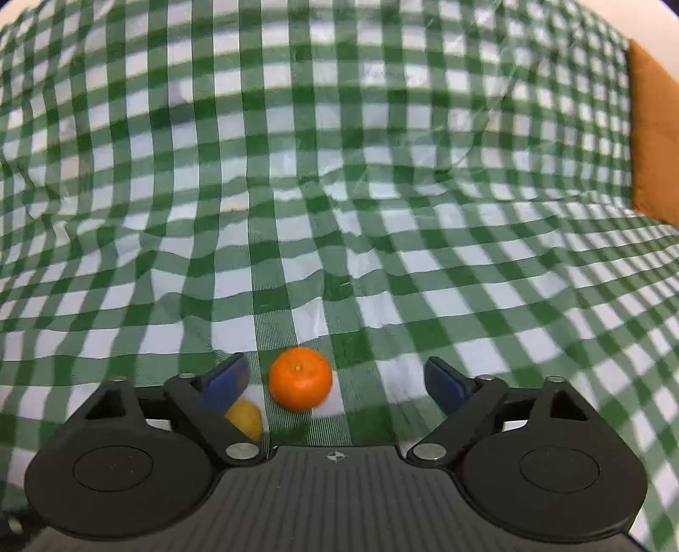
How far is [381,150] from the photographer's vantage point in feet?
1.212

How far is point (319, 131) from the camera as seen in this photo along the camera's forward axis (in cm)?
35.4

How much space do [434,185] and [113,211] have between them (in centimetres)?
39.8

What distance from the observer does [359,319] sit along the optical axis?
22.1 cm

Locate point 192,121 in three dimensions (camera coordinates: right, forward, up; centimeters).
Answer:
(-17.8, 32.3, 20.0)

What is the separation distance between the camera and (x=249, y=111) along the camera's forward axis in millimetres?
331

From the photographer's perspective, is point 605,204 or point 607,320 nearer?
point 607,320

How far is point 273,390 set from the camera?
0.169 meters

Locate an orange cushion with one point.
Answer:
(654, 140)

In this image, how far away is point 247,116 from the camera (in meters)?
0.334

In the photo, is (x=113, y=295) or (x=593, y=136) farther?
(x=593, y=136)

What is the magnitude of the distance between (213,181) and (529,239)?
37.4cm

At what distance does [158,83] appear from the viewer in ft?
0.952

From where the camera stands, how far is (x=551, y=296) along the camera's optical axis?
0.245m

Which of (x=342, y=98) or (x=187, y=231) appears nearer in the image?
(x=187, y=231)

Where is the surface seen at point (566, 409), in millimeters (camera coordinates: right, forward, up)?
(66, 69, -36)

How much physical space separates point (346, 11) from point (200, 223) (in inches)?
12.48

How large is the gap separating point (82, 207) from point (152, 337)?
0.261 meters

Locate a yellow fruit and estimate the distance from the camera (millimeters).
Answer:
[244,418], 154 millimeters
